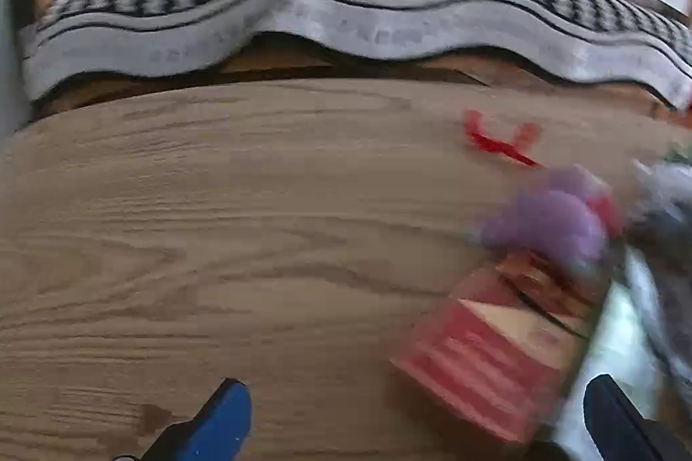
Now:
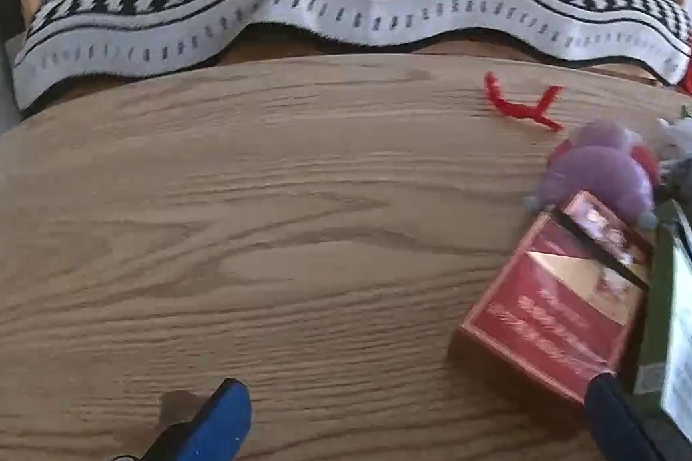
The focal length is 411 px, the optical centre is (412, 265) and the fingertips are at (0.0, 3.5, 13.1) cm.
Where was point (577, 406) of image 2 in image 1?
[502, 444]
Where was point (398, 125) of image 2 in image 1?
[375, 158]
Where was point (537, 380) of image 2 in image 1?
[463, 415]
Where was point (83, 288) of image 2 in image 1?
[74, 303]
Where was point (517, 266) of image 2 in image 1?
[448, 308]
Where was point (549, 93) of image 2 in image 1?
[526, 130]
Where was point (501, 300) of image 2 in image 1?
[431, 339]
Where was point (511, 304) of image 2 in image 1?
[440, 343]
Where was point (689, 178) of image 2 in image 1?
[663, 223]
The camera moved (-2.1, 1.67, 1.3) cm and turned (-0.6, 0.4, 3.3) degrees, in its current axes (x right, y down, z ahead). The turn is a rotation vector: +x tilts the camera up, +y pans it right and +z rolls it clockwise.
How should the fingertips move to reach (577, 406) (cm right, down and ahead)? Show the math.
In image 1: (502, 444)
Lens distortion: too large to triangulate
Estimated depth: about 11.8 cm
Right of the camera: about 5.3 cm
Down from the camera: about 4.5 cm
Offset = (right, down, depth) - fingertips = (5.3, 4.5, 11.8) - (0.0, 3.5, 13.1) = (5.3, 1.0, -1.3) cm
Between the fingers? no
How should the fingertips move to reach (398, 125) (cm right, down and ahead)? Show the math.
In image 1: (375, 158)
Lens distortion: small
With the camera's turn undone = (375, 158) rotated by (0.6, -0.4, -3.3) degrees = (366, 156)
Parallax in x = 366 - 398 = -32 px
Pixels from centre = 366 - 412 = -46 px
Depth = (focal length * move right - pixels from centre * move ahead) / parallax = (411 * (-2.1) - (-46) * 1.3) / (-32) = (-863.1 - (-59.8)) / (-32) = -803.3 / (-32) = 25.1 cm
Right of the camera: about -0.9 cm
Down from the camera: about -8.9 cm
Offset = (right, down, depth) - fingertips = (-0.9, -8.9, 25.1) - (0.0, 3.5, 13.1) = (-0.9, -12.4, 12.0) cm
Between the fingers? no
